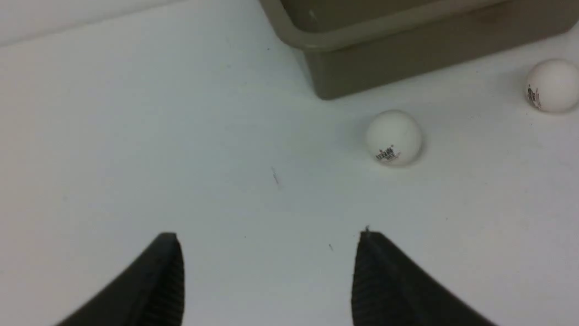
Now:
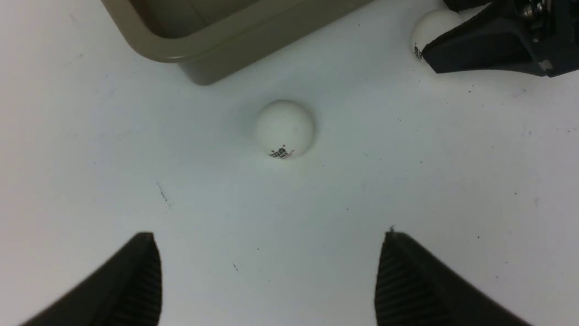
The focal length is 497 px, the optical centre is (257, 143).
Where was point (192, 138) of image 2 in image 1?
[308, 138]
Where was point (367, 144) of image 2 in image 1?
[471, 167]
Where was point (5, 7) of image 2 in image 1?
[178, 27]
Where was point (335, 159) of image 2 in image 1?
[438, 175]
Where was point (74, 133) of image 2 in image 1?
[211, 120]
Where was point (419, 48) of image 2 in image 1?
[532, 90]
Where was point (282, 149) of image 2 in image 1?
[389, 149]
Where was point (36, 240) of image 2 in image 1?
[164, 192]
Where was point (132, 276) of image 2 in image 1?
on the gripper
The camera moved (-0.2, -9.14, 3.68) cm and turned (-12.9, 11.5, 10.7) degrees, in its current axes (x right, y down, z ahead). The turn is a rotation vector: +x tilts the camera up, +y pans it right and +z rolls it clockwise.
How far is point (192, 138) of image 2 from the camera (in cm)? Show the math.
In image 1: (308, 138)
Lens distortion: small
With the camera's turn undone = (308, 138) rotated by (12.9, -11.5, -10.7) degrees = (195, 24)
Disparity in y = 24 - 138 = -114 px
Pixels from centre = 24 - 143 = -119 px
Depth = (focal length * move down - pixels from centre * move ahead) / disparity = (497 * (-9.14) - (-119) * 3.68) / (-114) = (-4542.58 - (-437.92)) / (-114) = -4104.66 / (-114) = 36.0 cm
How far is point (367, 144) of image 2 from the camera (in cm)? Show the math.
In image 1: (471, 167)
Lens distortion: small
With the camera's turn undone = (471, 167) rotated by (12.9, -11.5, -10.7) degrees = (355, 27)
Disparity in y = 27 - 144 = -117 px
Pixels from centre = 27 - 143 = -116 px
Depth = (focal length * move down - pixels from centre * move ahead) / disparity = (497 * (-9.14) - (-116) * 3.68) / (-117) = (-4542.58 - (-426.88)) / (-117) = -4115.7 / (-117) = 35.2 cm
